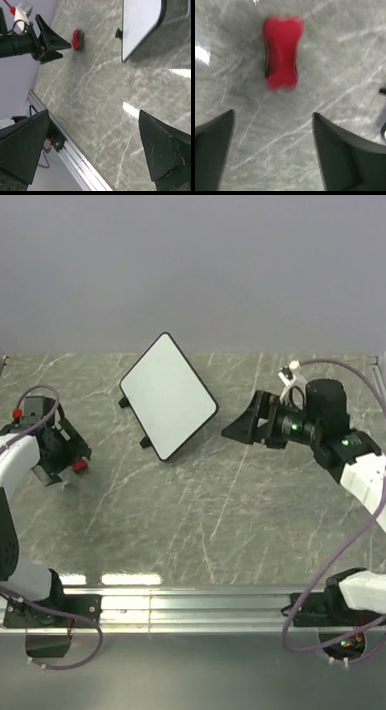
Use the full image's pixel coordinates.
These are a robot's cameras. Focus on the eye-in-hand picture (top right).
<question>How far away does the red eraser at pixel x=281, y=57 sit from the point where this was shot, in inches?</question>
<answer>It's about 6.1 inches away.</answer>
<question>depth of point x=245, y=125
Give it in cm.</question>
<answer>It's 21.0 centimetres away.</answer>
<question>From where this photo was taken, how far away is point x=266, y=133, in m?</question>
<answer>Roughly 0.227 metres.</answer>
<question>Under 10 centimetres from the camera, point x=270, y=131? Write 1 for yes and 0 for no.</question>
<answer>0</answer>
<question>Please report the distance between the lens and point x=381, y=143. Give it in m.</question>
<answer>0.327 metres from the camera.</answer>
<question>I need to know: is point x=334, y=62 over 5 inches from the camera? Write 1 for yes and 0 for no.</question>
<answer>1</answer>
